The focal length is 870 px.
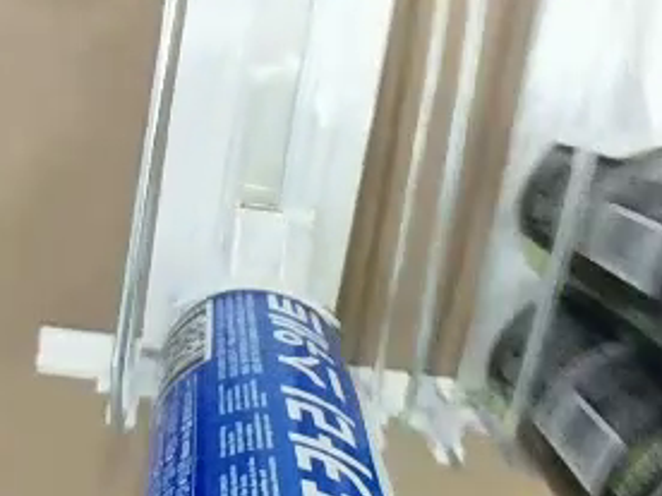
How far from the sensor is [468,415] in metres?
0.31

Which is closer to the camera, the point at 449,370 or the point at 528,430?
the point at 528,430

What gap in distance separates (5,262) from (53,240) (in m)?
0.02

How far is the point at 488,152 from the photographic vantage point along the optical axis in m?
0.30

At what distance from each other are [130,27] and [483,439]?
0.20m

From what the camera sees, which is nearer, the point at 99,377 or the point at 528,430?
the point at 528,430

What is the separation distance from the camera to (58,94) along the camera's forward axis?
0.28m

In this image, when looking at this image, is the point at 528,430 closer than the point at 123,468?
Yes

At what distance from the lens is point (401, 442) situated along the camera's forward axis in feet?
1.06

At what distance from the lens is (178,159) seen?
0.930 ft

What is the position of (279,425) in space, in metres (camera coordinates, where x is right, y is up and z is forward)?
(-0.009, -0.030, 0.148)

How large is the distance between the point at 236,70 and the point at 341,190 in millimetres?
53

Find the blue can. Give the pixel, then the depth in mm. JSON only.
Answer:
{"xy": [272, 463], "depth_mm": 136}

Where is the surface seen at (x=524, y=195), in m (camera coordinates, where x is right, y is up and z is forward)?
(0.066, 0.019, 0.294)

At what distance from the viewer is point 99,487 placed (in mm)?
313

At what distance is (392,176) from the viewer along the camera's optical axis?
11.65 inches

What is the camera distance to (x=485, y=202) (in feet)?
0.99

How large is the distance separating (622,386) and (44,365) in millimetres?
194
